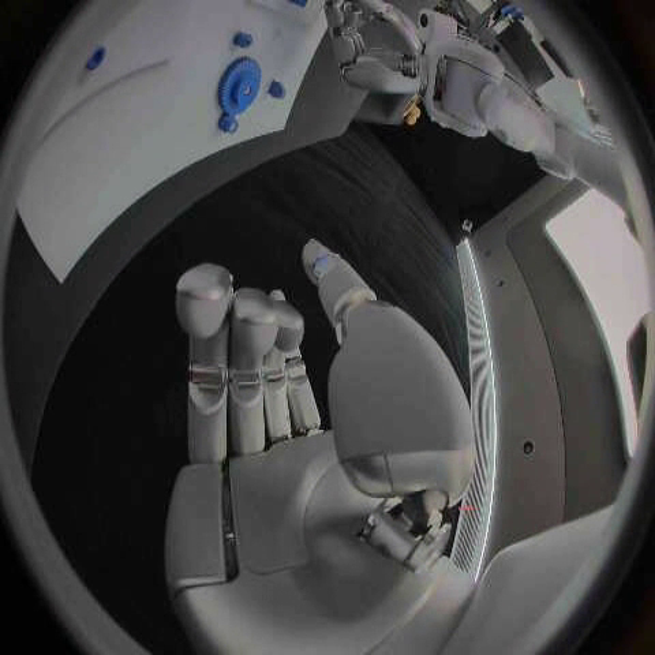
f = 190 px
the depth at the spot at pixel (400,235)?
A) 0.71 m
B) 2.28 m
C) 4.08 m
D) 1.28 m

D

So how far away from us is the spot at pixel (485,298) in this picture?
A) 0.78 m
B) 1.49 m

B

Can you estimate how far the spot at pixel (470,343) is from the spot at pixel (435,146)?
A) 3.14 m
B) 4.84 m
C) 2.03 m
D) 1.32 m

C

Estimate the true distance between the spot at pixel (485,298) and the spot at pixel (344,224).
A) 1.69 m
B) 2.58 m

A

Estimate how far from the lens the spot at pixel (461,184) is.
A) 1.77 m
B) 7.65 m
C) 3.68 m
D) 0.85 m

A

Please determine how far apart the spot at pixel (440,329) and the spot at pixel (400,235) are.
A) 0.64 m
B) 0.15 m
C) 0.39 m
D) 0.24 m

A

